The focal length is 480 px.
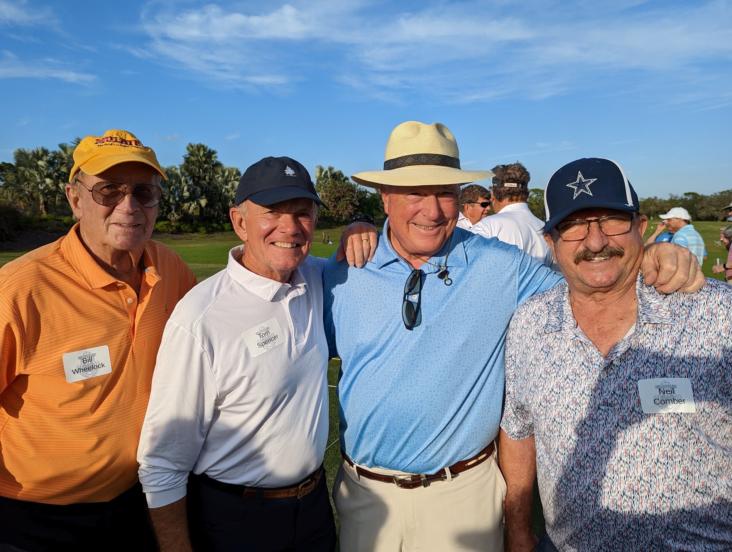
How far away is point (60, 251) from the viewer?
2.53 meters

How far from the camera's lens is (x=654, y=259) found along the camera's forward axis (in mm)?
2094

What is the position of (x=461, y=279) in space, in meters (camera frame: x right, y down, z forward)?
(0.54, 0.02, 2.71)

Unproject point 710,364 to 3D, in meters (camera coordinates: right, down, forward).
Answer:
(1.38, 0.35, 1.92)

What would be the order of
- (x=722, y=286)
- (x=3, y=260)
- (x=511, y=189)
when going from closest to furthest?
(x=722, y=286) < (x=511, y=189) < (x=3, y=260)

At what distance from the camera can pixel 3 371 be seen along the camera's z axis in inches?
86.4

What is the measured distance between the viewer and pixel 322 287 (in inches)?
120

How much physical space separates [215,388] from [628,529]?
6.45 feet

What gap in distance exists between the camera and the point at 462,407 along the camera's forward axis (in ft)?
8.59

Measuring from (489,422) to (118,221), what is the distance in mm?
2334

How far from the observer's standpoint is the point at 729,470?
6.62ft

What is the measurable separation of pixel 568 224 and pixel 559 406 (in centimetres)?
82

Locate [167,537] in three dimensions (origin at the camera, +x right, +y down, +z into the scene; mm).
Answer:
(-999, 1310, 2388)

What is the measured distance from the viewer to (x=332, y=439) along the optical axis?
532 centimetres

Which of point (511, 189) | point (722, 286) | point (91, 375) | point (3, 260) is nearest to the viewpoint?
point (722, 286)

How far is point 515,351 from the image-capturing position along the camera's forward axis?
2.45 meters

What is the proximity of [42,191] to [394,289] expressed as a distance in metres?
50.4

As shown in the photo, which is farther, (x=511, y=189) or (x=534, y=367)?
(x=511, y=189)

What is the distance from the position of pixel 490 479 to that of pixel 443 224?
151 cm

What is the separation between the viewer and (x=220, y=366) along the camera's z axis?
234 centimetres

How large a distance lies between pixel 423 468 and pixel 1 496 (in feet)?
7.10

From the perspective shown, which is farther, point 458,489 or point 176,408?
point 458,489

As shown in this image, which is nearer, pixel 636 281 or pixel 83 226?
pixel 636 281
